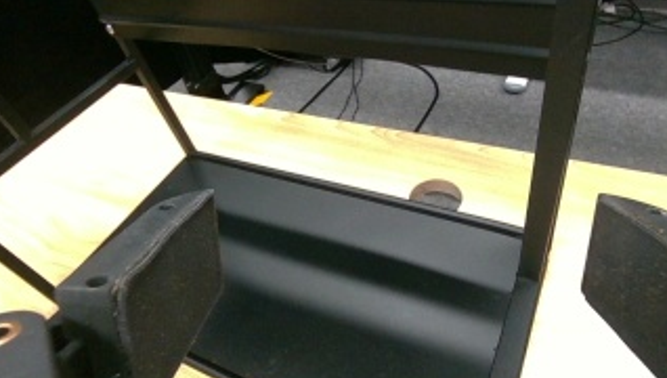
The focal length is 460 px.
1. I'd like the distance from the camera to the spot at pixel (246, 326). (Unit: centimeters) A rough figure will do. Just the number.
34
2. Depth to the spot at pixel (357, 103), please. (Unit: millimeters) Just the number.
1818
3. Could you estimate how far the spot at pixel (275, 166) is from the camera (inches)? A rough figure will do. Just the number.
19
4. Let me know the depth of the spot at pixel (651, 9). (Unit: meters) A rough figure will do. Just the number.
1.80
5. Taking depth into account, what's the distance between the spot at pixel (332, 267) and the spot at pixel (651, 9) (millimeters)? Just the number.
2115
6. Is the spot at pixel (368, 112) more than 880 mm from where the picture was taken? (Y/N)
Y
